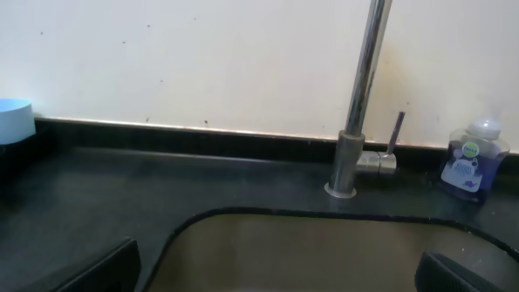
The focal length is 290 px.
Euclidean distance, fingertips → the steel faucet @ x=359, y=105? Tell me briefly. 0.309 meters.
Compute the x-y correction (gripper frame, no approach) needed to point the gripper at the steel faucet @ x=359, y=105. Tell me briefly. Move 0.100 meters to the right and 0.036 meters down.
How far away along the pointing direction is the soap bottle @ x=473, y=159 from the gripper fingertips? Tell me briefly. Looks like 0.313 meters.
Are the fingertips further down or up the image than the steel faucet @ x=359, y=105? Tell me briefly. The fingertips are further down in the image.
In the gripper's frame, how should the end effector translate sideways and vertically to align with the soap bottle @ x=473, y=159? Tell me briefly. It's 0.288 meters to the right and 0.125 meters down.
